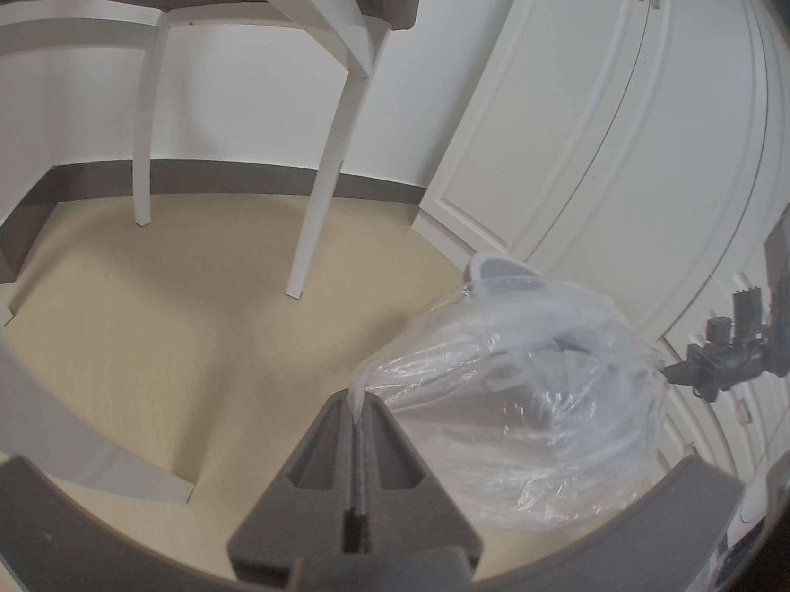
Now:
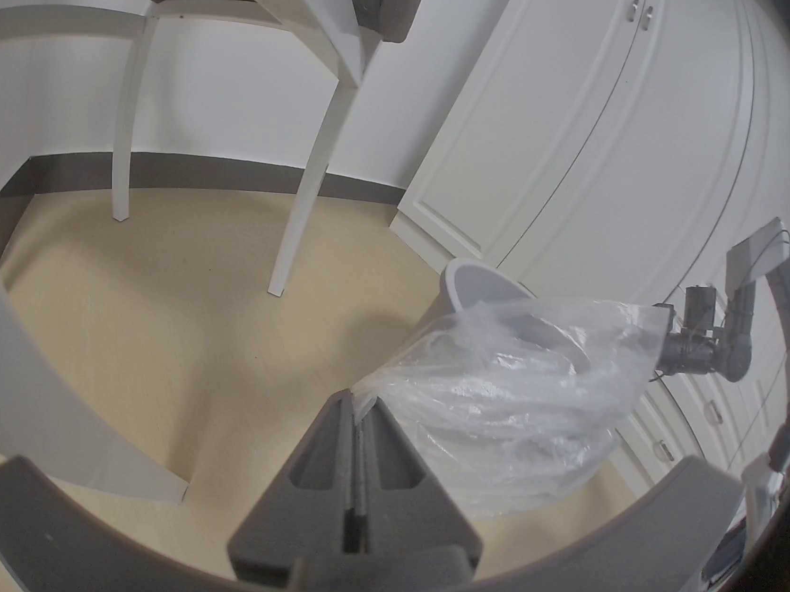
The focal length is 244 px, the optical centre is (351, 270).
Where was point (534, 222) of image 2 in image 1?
[561, 215]
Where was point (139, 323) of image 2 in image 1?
[158, 323]
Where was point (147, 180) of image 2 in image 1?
[168, 186]
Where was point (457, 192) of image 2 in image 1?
[479, 187]
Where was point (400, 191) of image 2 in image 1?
[421, 189]
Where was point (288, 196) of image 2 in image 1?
[306, 198]
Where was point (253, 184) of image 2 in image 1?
[272, 187]
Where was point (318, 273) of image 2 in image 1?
[339, 273]
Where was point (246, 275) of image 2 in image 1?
[265, 276]
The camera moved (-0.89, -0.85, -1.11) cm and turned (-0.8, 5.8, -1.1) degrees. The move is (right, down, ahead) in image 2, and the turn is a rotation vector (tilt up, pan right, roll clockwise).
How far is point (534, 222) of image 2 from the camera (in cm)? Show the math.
In image 1: (561, 215)
Lens distortion: too large to triangulate
Estimated depth ≈ 54.8 cm
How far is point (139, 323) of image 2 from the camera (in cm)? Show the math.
In image 1: (158, 323)
Lens distortion: too large to triangulate
Estimated depth ≈ 27.1 cm
